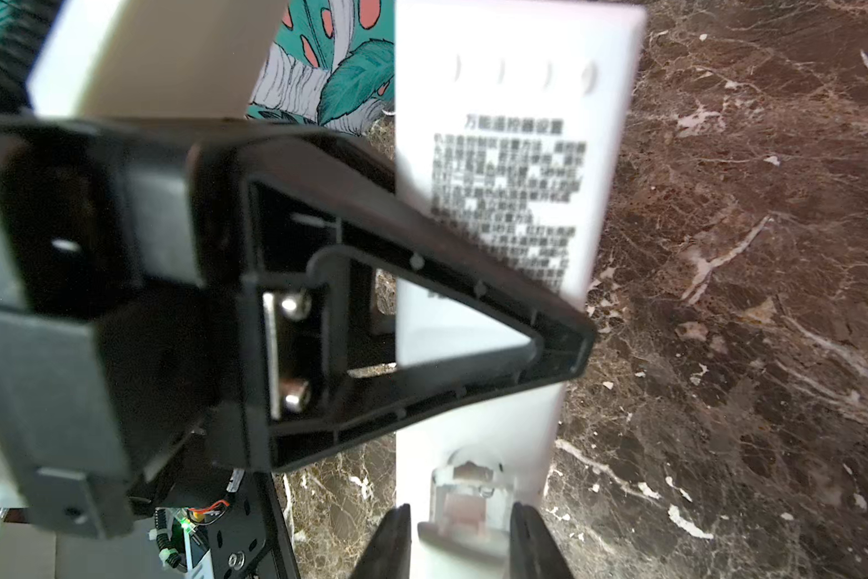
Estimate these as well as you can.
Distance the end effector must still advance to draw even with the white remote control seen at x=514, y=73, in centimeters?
2.3
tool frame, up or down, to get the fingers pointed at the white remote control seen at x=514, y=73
up
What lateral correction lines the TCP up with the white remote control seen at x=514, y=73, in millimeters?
13 right
